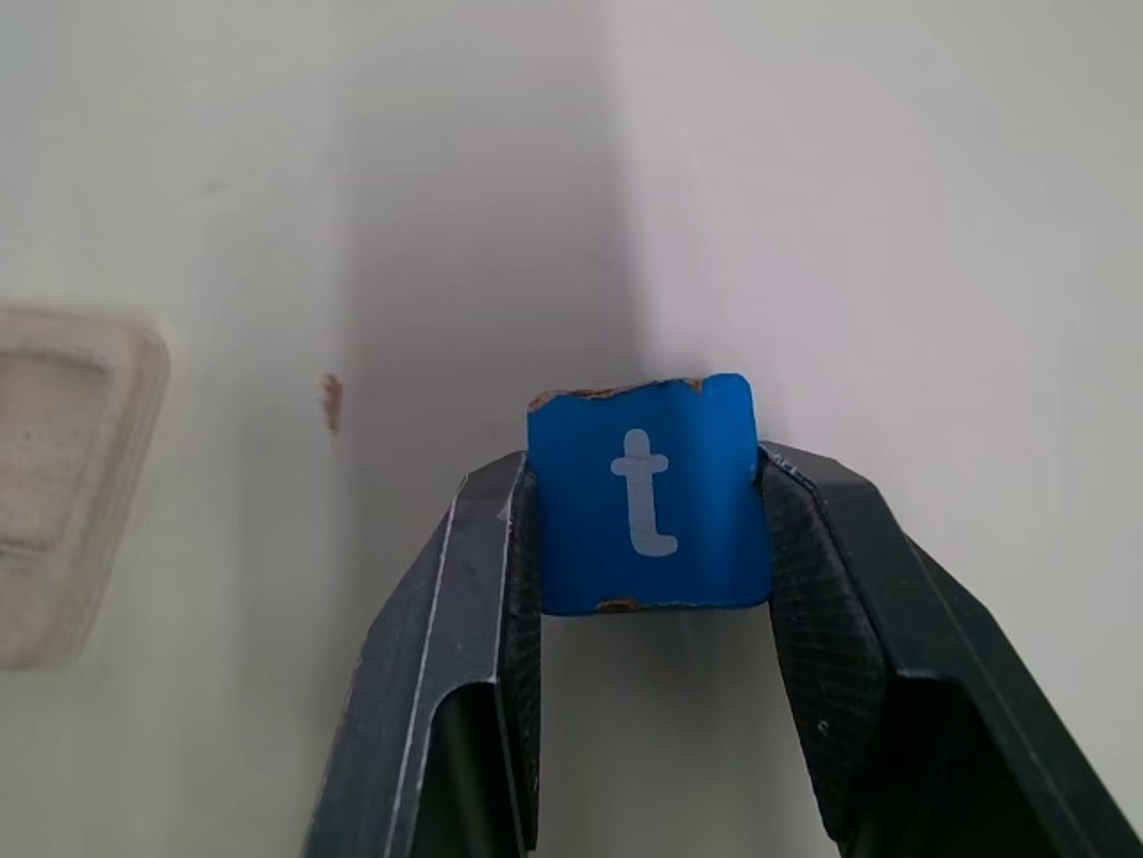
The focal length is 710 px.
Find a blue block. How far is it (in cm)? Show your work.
Pixel: (649, 504)
Edge pixels: (638, 387), (658, 606)
Size in pixels = √((658 - 638)² + (606 - 387)²) = 220 px
True size ≈ 3.0 cm
Depth = focal length × true size / size in pixels = 710 × 3.0 / 220 = 9.7 cm
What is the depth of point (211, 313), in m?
0.128
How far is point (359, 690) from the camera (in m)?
0.061
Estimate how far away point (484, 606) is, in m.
0.067
